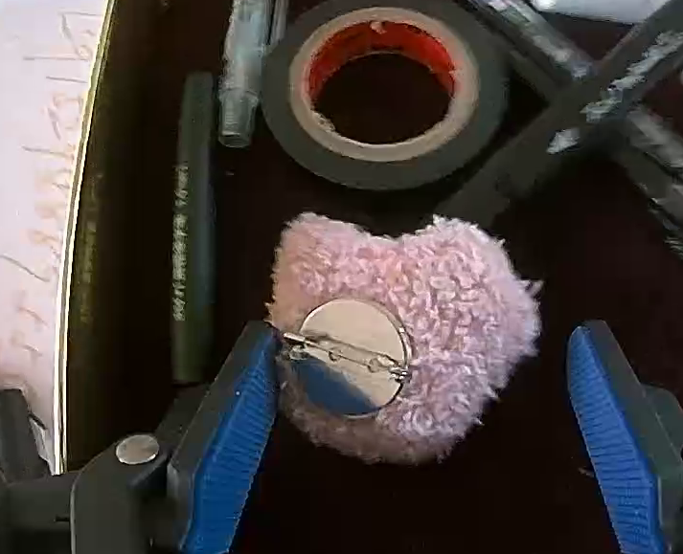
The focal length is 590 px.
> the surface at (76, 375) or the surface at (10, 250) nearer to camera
surface at (76, 375)
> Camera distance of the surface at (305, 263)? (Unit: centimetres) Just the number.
11.7
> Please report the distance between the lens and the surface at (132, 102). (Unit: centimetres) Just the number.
14.3
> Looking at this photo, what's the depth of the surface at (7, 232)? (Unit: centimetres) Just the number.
14.3
